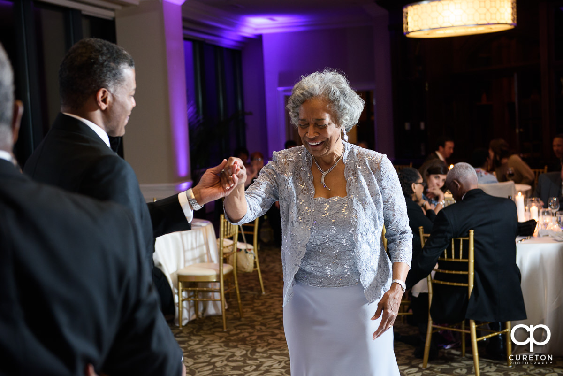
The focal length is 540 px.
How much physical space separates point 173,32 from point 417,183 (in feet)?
15.2

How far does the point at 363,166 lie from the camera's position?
91.2 inches

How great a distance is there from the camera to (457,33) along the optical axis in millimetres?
5883

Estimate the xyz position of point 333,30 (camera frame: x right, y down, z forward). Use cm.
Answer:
(113, -341, 1183)

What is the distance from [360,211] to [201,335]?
118 inches

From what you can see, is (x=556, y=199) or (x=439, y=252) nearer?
(x=439, y=252)

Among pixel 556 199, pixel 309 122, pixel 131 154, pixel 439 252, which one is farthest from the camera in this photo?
pixel 131 154

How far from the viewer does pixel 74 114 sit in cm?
148

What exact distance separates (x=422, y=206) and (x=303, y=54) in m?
7.80

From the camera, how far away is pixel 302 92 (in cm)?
226

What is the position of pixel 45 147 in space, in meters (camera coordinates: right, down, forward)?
(-0.63, -0.11, 1.47)

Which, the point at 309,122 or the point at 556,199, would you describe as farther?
the point at 556,199

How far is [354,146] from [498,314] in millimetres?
1931

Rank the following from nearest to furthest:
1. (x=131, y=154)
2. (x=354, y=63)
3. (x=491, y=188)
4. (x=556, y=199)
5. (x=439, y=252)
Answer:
(x=439, y=252)
(x=556, y=199)
(x=491, y=188)
(x=131, y=154)
(x=354, y=63)

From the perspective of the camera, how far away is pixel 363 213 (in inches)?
88.2

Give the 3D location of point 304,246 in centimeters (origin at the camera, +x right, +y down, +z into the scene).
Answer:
(9, 24, 223)

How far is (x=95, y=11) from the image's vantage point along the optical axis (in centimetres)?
720

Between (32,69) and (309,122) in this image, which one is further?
(32,69)

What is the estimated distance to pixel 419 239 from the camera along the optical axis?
4.09 metres

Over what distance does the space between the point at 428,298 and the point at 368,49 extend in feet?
27.6

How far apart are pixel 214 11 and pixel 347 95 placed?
867 centimetres

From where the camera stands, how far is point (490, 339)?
4.03 meters

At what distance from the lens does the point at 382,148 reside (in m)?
11.1
